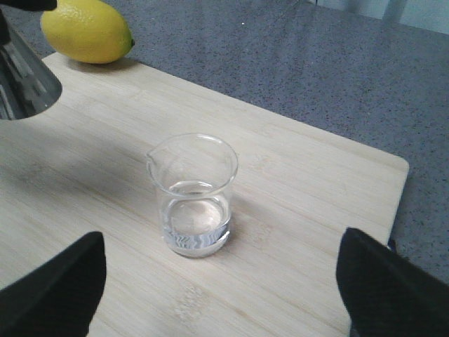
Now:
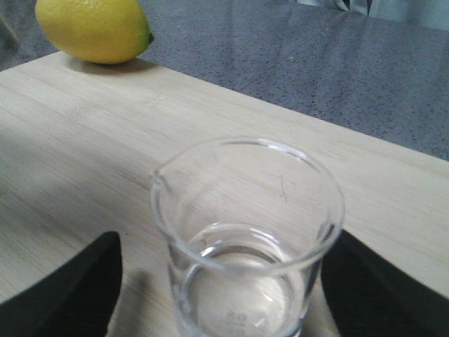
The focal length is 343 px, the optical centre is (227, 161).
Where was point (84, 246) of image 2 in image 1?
[103, 197]
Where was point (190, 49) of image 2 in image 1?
[164, 43]
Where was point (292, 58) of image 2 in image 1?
[247, 50]
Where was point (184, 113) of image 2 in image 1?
[161, 104]
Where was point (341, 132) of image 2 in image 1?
[271, 116]
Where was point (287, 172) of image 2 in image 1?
[231, 146]
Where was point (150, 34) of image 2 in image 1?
[132, 41]
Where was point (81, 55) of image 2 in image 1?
[79, 58]
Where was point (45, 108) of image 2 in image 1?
[57, 103]
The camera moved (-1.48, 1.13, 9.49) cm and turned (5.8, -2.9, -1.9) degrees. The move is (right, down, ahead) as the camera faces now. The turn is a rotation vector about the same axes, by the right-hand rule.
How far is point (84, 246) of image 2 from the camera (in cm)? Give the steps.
In image 1: (103, 197)
Lens distortion: small
With the camera's turn undone = (103, 197) rotated by (-5.8, 2.9, 1.9) degrees = (119, 228)
Parallax in x = 119 − 84 = 35 px
Pixels from centre = 119 − 227 = -108 px
Depth = (focal length × move right − pixels from centre × move ahead) / parallax = (343 × (-1.48) − (-108) × 9.49) / 35 = (-507.64 − (-1024.92)) / 35 = 517.28 / 35 = 14.8 cm
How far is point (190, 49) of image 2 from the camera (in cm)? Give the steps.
In image 1: (164, 43)
Lens distortion: small
With the camera's turn undone = (164, 43) rotated by (-5.8, 2.9, 1.9) degrees = (187, 80)
Parallax in y = 80 − 49 = 31 px
Pixels from centre = 80 − 161 = -81 px
Depth = (focal length × move down − pixels from centre × move ahead) / parallax = (343 × 1.13 − (-81) × 9.49) / 31 = (387.59 − (-768.69)) / 31 = 1156.28 / 31 = 37.3 cm
